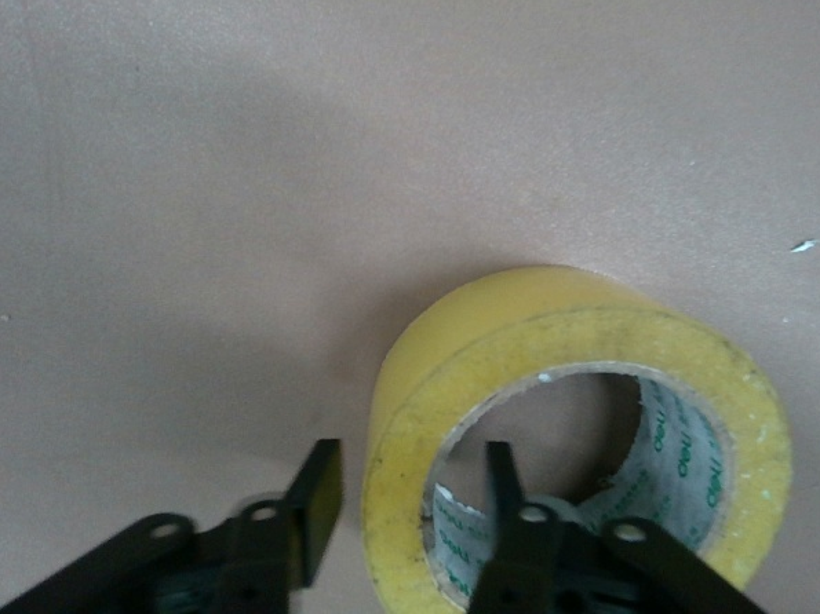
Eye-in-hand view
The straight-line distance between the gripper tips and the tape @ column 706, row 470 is 8.4 cm.
